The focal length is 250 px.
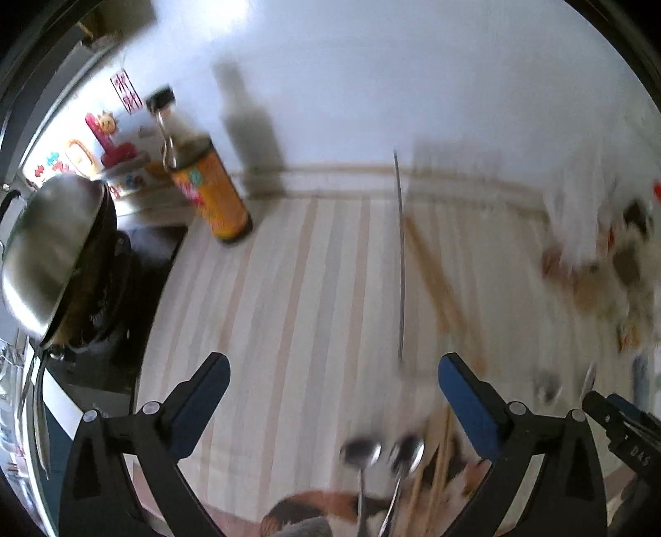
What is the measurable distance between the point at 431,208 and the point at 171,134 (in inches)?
13.18

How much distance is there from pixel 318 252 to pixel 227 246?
0.134 metres

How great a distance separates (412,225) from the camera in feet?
1.049

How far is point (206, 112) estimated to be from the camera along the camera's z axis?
0.808 feet

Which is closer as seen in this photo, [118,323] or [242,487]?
[242,487]

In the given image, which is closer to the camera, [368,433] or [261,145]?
[368,433]

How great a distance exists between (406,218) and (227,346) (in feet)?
0.917

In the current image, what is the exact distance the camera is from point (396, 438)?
0.714 ft

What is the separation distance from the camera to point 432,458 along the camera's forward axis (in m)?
0.202

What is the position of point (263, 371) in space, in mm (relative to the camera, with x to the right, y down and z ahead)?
(-78, 101, 260)

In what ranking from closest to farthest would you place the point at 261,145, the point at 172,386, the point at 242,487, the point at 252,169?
the point at 242,487 < the point at 172,386 < the point at 261,145 < the point at 252,169

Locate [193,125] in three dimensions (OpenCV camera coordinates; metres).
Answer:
(-0.193, -0.212, 0.264)

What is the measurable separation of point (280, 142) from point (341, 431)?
0.352 m

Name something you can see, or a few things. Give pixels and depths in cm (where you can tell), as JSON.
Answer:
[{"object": "orange-labelled bottle", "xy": [215, 194], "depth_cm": 25.2}, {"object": "steel pot", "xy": [49, 255]}, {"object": "striped tablecloth", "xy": [289, 289], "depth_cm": 29.8}]

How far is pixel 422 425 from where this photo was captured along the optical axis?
221mm

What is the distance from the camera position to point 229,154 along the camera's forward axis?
0.317 m

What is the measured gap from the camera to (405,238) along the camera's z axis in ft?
1.024

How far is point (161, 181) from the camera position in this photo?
0.359 meters
